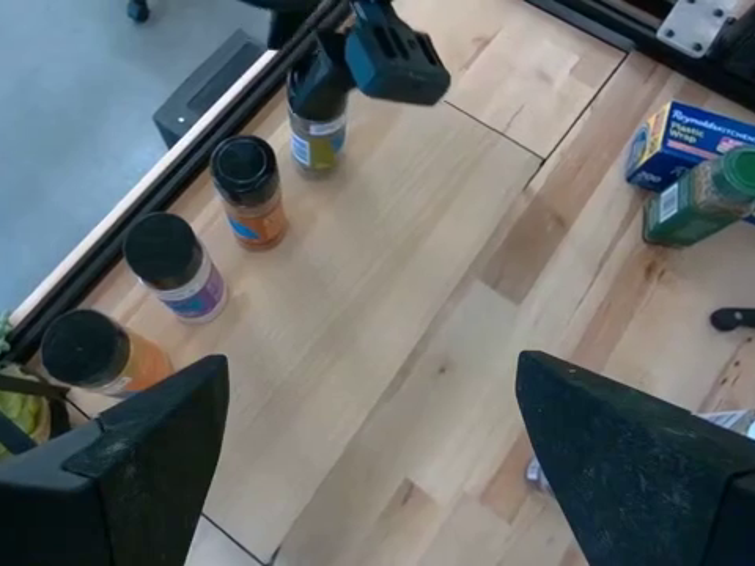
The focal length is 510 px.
Question: Sliding the camera sideways to get the black-capped spice jar at (165, 253) out of the shot quickest, which way should it move, left or right? Answer in JSON.
Answer: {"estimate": "right"}

Question: An instruction says 'move ___ from the green-capped jar at (714, 195) to reach the black-capped spice jar at (165, 253)' in the camera's view. Which word would make it wrong, right or left? Answer in JSON.
Answer: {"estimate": "right"}

